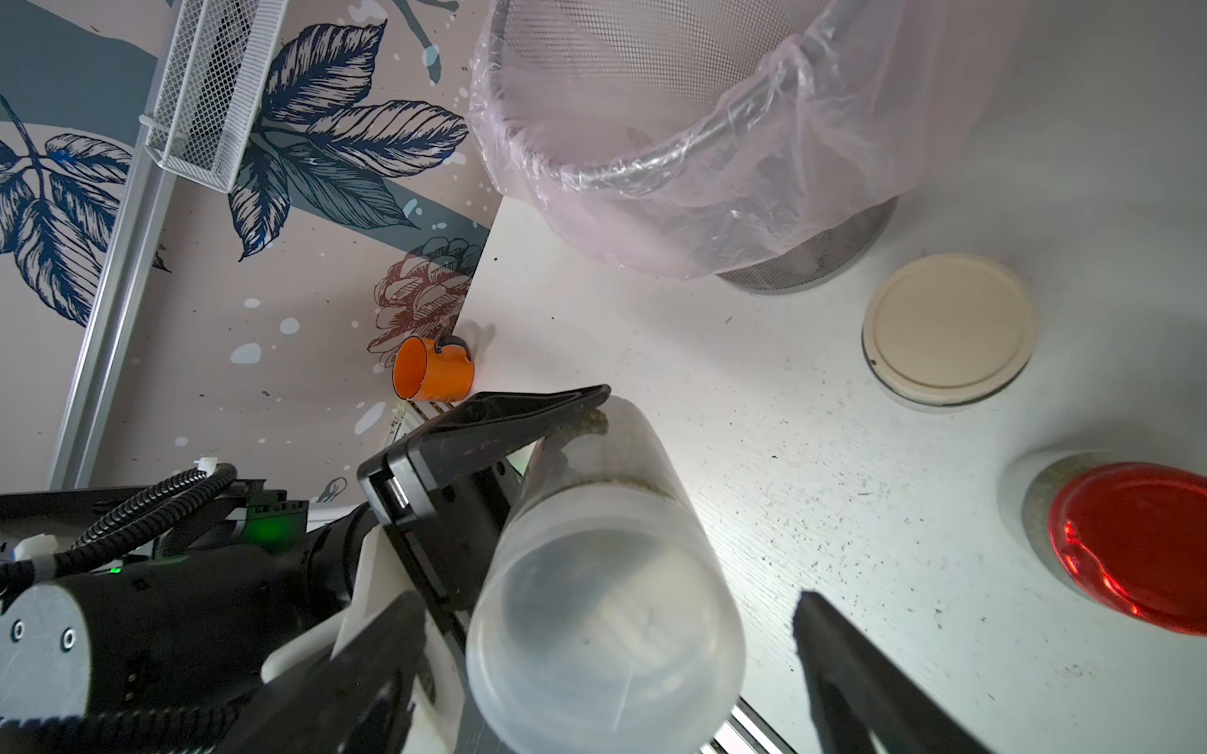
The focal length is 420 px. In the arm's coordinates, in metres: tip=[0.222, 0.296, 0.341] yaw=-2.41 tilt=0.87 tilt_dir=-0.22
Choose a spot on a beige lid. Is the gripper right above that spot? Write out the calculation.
Beige lid: at (949, 323)
Spot straight below the gripper: (827, 508)
Gap right in the picture ≈ 0.088 m
Gap up in the picture ≈ 0.108 m
Picture right, in the arm's axes = (cos(yaw), sin(yaw)) = (cos(-2.41), sin(-2.41)) = (-0.744, -0.668)
Picture up, in the arm's axes = (-sin(yaw), cos(yaw)) = (0.668, -0.744)
Move = gap right × picture right + gap up × picture up = 0.088 × (-0.744, -0.668) + 0.108 × (0.668, -0.744) = (0.007, -0.139) m
New position = tip + move = (0.222, 0.296) + (0.007, -0.139) = (0.229, 0.157) m
Distance to move = √(0.007² + (-0.139)²) = 0.139 m
Lined up (within 0.02 m)? 0.139 ≥ 0.02, so no
